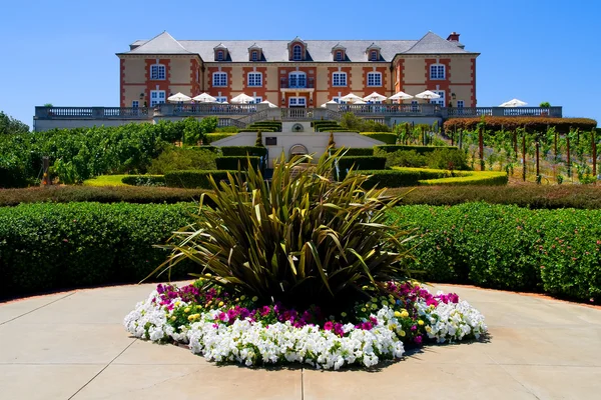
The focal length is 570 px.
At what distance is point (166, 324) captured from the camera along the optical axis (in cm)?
502

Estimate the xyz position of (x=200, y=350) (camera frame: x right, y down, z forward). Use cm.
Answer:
(-82, 124, 470)

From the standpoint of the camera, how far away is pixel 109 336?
5137 millimetres

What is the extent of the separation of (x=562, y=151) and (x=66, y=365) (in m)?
27.4

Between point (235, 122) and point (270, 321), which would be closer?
point (270, 321)

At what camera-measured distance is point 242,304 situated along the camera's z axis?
17.3ft

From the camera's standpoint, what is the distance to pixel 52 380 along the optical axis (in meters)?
4.00

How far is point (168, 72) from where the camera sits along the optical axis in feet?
157

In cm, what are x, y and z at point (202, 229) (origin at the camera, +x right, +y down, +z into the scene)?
(-94, 29, 550)

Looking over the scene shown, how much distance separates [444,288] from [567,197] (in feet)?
12.0

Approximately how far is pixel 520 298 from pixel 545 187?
448cm

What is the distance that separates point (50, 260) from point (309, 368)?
4384 mm

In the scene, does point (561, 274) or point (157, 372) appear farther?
point (561, 274)

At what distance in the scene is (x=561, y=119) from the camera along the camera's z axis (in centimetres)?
3944

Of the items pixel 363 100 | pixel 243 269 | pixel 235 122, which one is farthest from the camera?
pixel 363 100

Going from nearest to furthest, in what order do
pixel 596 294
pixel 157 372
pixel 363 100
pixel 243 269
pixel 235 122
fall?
pixel 157 372, pixel 243 269, pixel 596 294, pixel 235 122, pixel 363 100

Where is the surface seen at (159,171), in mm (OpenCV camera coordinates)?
(-5107, -1036, 20688)

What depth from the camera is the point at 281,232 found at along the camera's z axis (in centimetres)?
517

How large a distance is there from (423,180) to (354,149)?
7.28 meters

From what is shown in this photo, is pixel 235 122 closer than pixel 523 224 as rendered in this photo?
No

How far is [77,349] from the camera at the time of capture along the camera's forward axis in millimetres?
4711

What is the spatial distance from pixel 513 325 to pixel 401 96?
37.9m

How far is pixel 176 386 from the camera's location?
392 cm
